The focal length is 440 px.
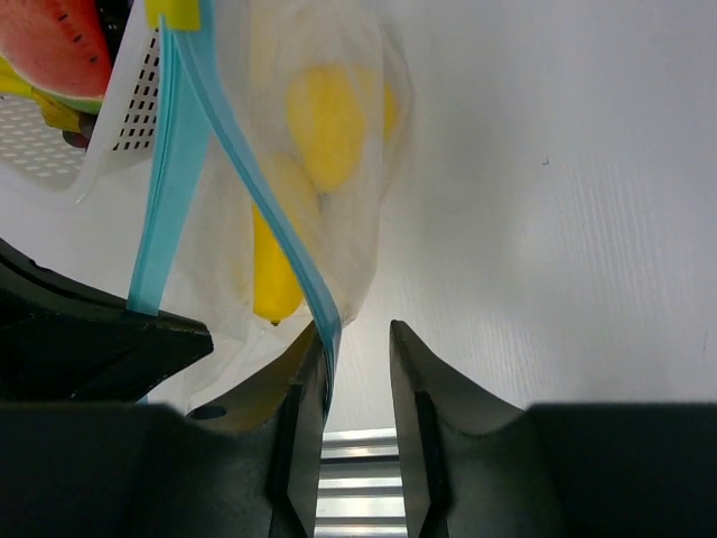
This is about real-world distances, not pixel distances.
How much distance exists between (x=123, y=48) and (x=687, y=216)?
0.36 metres

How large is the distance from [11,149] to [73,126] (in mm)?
44

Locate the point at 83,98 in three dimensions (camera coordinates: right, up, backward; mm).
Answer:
(-173, 109, -268)

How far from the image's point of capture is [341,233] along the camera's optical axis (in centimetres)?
32.5

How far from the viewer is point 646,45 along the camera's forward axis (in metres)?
0.27

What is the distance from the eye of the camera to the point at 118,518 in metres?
0.03

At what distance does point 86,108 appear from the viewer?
0.28m

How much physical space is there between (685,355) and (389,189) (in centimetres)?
23.6

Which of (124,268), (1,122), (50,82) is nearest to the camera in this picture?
(50,82)

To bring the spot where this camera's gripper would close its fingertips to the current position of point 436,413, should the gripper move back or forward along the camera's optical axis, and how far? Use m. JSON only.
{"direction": "back", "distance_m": 0.075}

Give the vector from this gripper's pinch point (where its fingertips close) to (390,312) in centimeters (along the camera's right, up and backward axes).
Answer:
(2.3, -1.1, -19.8)

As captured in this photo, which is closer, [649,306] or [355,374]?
[649,306]

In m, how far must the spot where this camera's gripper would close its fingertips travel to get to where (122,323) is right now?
0.10

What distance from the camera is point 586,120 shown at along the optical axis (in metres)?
0.29

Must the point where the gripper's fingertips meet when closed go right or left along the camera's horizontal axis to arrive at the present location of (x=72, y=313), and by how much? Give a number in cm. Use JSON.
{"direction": "left", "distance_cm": 10.5}

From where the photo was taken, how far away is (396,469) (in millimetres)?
372

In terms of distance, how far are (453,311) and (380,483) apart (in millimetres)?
168

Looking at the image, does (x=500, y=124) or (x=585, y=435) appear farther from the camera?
(x=500, y=124)

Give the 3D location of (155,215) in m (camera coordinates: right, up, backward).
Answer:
(-0.078, 0.022, -0.163)

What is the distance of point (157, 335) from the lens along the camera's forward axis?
194 mm

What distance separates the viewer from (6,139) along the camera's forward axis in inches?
12.56

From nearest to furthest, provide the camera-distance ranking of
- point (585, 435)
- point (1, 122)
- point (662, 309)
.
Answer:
point (585, 435) < point (662, 309) < point (1, 122)

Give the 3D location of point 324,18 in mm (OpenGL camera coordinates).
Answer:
(-28, 181, -309)

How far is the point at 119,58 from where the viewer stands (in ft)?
0.83

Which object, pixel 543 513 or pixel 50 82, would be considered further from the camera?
pixel 50 82

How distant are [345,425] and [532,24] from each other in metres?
0.33

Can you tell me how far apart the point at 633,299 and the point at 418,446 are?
28.5 cm
